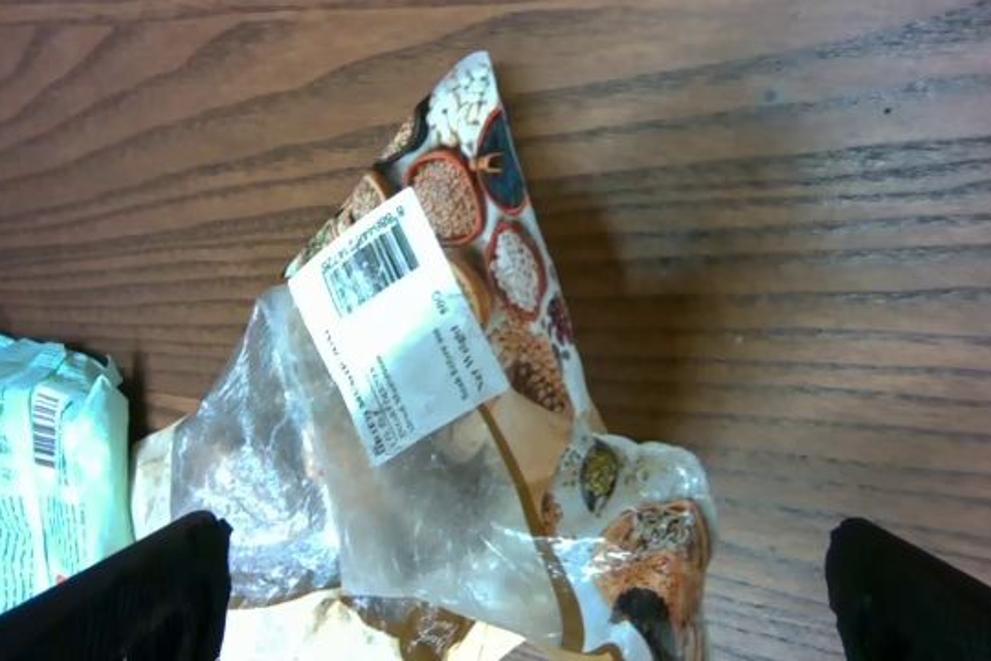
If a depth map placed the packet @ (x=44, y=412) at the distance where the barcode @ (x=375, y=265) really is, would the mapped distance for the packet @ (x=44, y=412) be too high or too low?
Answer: too low
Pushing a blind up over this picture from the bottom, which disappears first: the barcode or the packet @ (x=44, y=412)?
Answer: the packet
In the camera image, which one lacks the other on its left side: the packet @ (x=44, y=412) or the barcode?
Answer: the packet
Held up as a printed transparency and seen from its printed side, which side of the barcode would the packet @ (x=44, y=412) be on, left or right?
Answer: left
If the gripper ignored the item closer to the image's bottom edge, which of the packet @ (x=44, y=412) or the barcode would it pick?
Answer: the barcode
